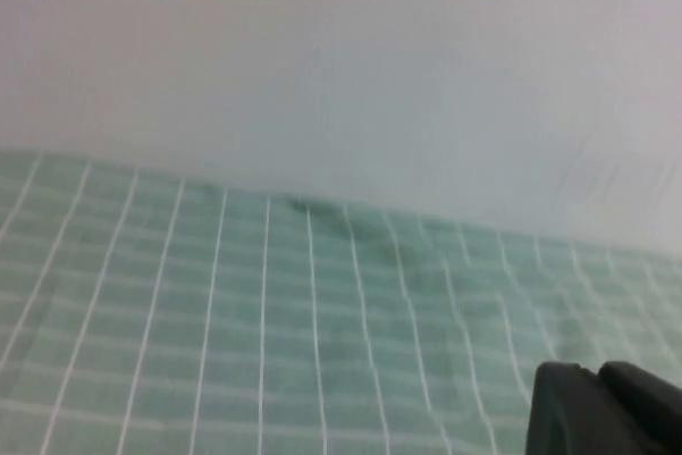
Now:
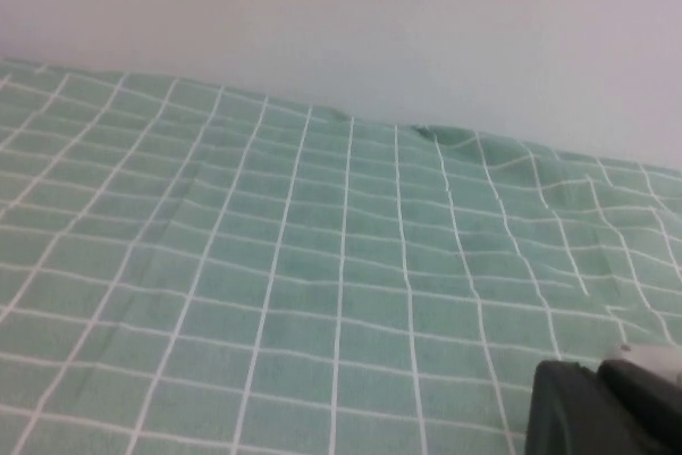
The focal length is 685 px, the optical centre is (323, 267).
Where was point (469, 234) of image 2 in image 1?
[328, 340]
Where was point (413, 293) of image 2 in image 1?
[264, 429]
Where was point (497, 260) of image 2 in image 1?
[350, 374]
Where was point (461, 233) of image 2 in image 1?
[320, 340]
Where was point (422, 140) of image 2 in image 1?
[294, 212]
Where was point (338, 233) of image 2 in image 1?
[199, 354]
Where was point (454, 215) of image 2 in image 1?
[316, 316]
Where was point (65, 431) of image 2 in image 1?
out of view
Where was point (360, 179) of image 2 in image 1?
[227, 276]
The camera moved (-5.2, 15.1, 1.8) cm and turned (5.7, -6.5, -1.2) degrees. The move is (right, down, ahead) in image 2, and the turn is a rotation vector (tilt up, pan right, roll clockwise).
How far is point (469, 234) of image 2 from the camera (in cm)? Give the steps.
Same point in image 1: (328, 340)
Lens distortion: small
Corrected for the turn = (328, 340) rotated by (-5.7, 6.5, 1.2) degrees = (405, 412)
Shift in y = 412 - 234 = 178 px
Pixels from centre = 412 - 267 = 145 px
Depth = (focal length · move down - pixels from centre · move ahead) / shift = (685 · 15.1 - 145 · 1.8) / 178 = (10343.5 - 261) / 178 = 10082.5 / 178 = 56.6 cm
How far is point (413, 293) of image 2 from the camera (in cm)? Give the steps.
Same point in image 1: (264, 429)
Lens distortion: small
Corrected for the turn = (264, 429) rotated by (-5.7, 6.5, 1.2) degrees = (337, 502)
Shift in y = 502 - 293 = 209 px
Pixels from centre = 502 - 267 = 235 px
Depth = (focal length · move down - pixels from centre · move ahead) / shift = (685 · 15.1 - 235 · 1.8) / 209 = (10343.5 - 423) / 209 = 9920.5 / 209 = 47.5 cm
